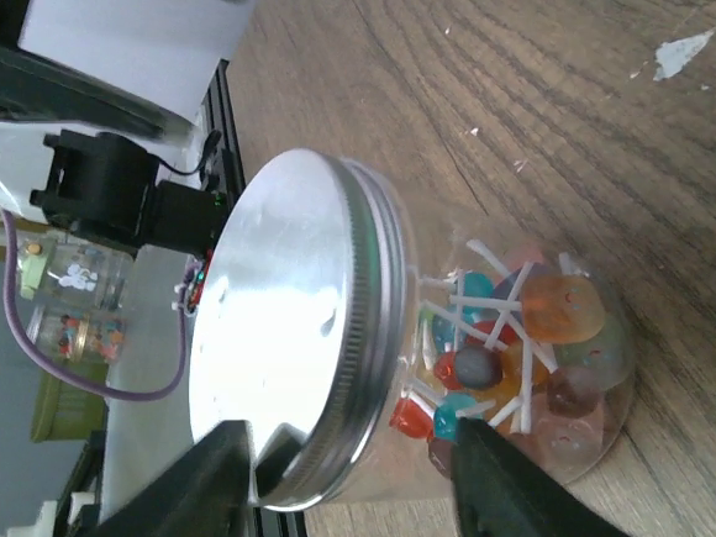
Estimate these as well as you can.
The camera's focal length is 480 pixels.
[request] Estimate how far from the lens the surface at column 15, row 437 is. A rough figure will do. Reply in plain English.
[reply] The depth is 116 inches.
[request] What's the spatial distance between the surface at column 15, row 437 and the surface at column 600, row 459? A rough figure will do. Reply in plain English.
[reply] Roughly 147 inches in a straight line.
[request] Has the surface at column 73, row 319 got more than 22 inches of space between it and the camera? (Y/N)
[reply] Y
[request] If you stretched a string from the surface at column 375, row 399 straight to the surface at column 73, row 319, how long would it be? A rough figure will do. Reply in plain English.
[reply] 33 inches or so.
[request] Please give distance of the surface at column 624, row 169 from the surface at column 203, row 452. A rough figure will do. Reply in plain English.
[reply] About 6 inches.
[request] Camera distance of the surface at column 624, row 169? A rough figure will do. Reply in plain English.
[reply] It's roughly 6 inches from the lens.
